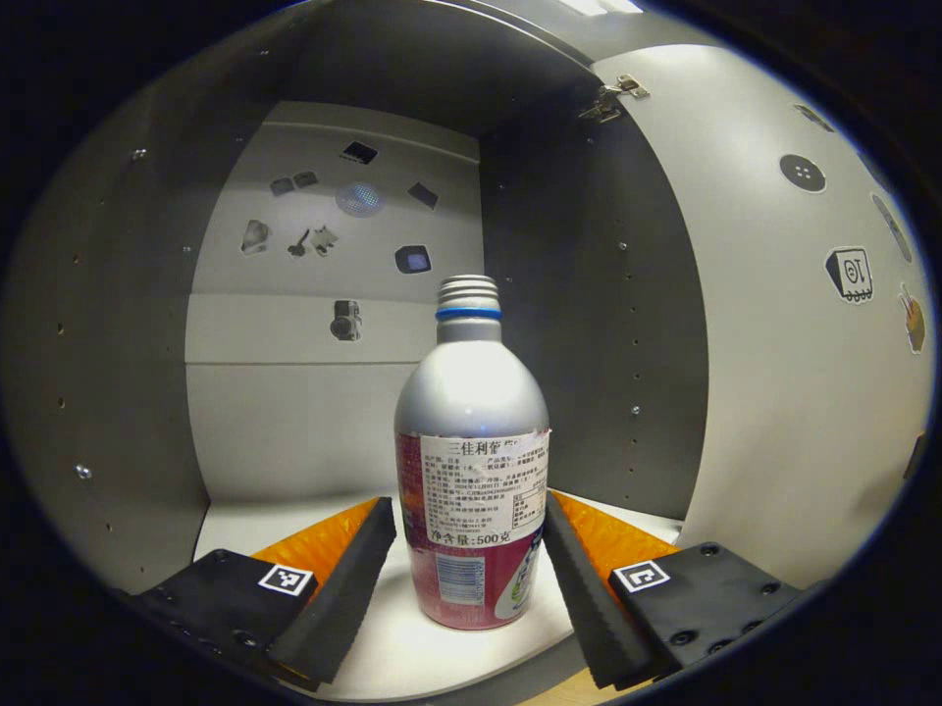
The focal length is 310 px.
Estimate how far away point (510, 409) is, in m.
0.107
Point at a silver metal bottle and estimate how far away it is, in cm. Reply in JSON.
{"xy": [470, 461], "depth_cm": 10.1}
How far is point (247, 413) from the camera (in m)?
0.243
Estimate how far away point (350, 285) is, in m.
0.309
